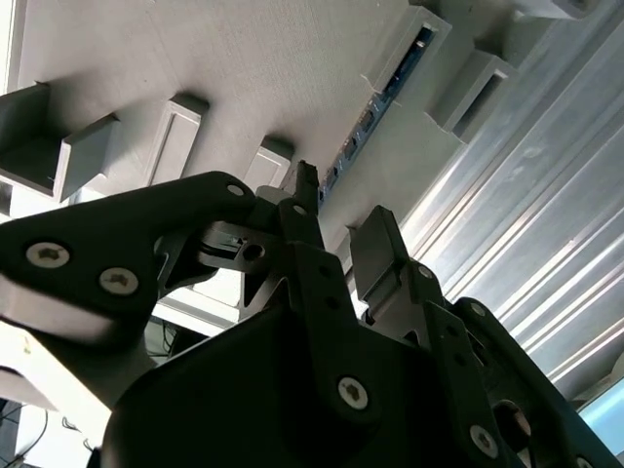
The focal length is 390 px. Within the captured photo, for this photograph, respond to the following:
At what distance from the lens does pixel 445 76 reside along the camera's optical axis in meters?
0.180

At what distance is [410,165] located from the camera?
0.205 m

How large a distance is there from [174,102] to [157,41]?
0.092ft

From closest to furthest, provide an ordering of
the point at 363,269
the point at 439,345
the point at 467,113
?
the point at 439,345 < the point at 363,269 < the point at 467,113

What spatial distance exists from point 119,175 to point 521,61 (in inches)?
8.37

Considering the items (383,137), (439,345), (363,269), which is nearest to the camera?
(439,345)

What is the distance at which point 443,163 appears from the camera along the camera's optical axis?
0.205 meters

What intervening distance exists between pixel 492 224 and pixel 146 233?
0.203 metres

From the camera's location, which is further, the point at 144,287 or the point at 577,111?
the point at 577,111

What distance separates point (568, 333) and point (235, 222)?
27.4 cm

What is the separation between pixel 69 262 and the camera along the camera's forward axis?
68 mm

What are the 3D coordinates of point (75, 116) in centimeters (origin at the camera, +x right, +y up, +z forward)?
(-12.1, 5.9, 19.6)

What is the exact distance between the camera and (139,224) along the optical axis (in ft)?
0.276

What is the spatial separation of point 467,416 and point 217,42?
17.4 cm

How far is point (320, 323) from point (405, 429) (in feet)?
0.081

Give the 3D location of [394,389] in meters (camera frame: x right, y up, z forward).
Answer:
(0.017, -0.032, 0.077)

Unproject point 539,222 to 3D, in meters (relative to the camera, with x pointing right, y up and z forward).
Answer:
(0.135, 0.005, 0.226)

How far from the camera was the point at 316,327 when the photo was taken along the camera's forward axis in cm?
7.5

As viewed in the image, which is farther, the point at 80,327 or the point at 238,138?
the point at 238,138

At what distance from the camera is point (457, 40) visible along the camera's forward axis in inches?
6.79

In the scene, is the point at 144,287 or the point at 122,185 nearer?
the point at 144,287

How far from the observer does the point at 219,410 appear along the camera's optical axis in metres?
0.060

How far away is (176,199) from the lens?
9.7 centimetres
